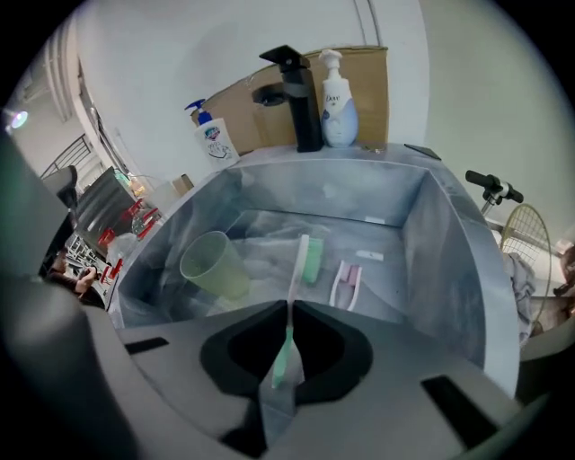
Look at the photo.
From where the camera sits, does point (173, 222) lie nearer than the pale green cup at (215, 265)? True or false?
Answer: False.
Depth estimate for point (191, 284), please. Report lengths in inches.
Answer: 9.6 inches.
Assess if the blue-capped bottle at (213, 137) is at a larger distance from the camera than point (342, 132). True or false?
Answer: True.
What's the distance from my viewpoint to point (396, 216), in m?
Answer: 0.216 meters.
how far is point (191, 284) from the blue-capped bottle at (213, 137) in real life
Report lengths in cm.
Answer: 32.3 centimeters.
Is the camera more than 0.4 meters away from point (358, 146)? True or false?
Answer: False.
